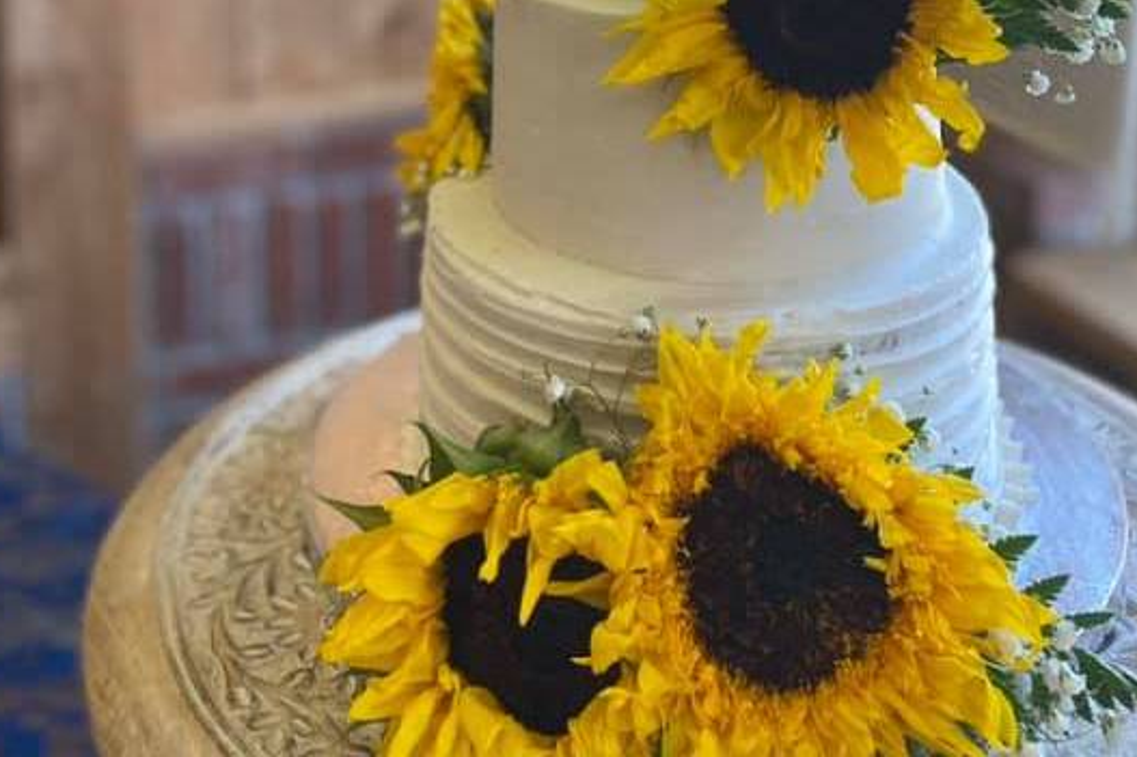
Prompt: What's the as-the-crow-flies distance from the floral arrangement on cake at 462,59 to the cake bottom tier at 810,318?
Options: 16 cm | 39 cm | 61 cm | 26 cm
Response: 26 cm

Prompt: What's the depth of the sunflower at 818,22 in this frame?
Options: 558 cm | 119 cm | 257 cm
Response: 119 cm

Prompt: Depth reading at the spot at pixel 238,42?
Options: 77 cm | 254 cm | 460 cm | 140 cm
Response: 254 cm

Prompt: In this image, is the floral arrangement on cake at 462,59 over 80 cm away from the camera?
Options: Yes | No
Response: Yes

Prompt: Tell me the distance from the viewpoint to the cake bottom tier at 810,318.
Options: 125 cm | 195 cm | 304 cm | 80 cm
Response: 125 cm

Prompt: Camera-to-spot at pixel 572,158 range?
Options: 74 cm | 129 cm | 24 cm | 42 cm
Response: 129 cm

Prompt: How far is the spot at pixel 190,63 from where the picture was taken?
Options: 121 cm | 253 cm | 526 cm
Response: 253 cm

